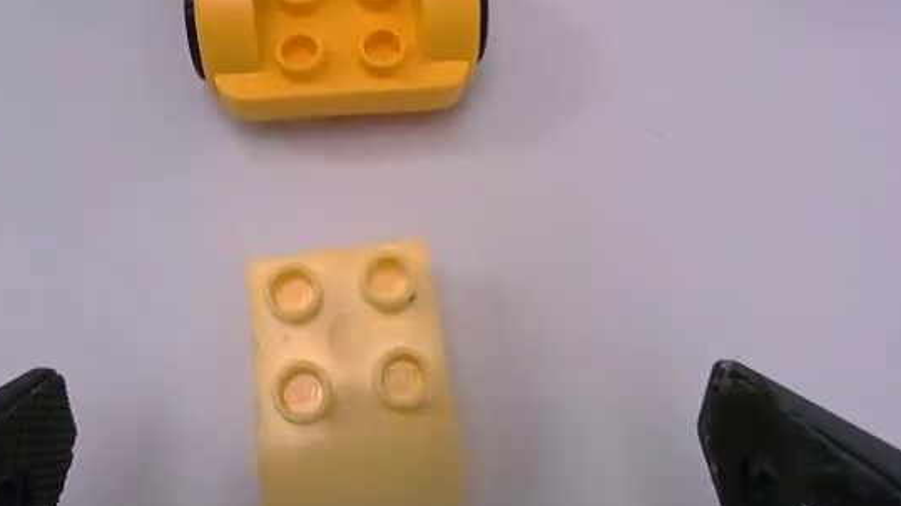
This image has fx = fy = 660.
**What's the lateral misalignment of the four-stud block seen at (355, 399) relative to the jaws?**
Left 5 mm

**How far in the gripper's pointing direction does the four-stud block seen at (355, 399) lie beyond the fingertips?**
8 mm

